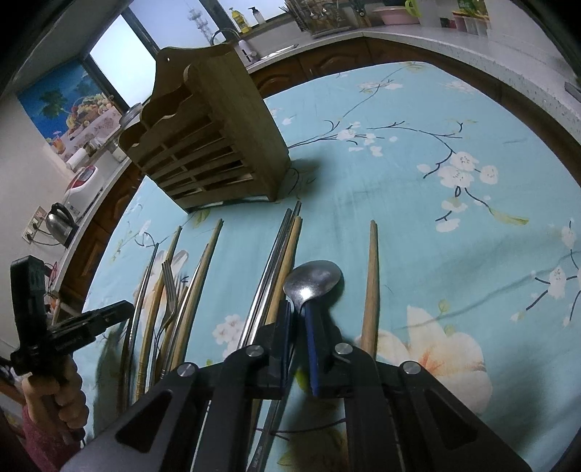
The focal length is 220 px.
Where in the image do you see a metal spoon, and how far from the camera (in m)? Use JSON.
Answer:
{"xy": [314, 281], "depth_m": 0.127}

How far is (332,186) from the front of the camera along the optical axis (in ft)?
0.58

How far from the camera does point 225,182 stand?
199mm

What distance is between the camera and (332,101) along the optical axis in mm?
280

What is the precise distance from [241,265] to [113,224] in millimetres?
1176

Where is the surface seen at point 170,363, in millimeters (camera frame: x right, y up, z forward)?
(-102, -94, 145)

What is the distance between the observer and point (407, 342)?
0.10 m

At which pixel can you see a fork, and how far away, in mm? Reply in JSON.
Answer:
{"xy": [169, 290], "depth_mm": 194}

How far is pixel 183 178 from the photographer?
201mm

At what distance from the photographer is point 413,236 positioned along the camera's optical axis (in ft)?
0.40

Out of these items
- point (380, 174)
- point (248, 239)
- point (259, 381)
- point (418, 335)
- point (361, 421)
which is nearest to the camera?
point (361, 421)

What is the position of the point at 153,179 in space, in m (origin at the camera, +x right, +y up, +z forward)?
(-0.167, 0.081, 0.215)

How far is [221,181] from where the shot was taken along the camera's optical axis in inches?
7.81

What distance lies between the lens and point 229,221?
0.21m

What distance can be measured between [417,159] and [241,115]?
5.73 inches

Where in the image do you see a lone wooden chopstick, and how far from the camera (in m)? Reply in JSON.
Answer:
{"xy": [372, 283], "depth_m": 0.120}

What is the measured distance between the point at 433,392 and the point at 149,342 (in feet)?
0.73

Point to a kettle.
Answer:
(60, 223)

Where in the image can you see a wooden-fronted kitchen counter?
(435, 36)

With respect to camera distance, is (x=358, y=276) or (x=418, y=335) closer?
(x=418, y=335)

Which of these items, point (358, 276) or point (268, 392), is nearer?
point (268, 392)

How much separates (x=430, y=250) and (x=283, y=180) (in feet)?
0.48
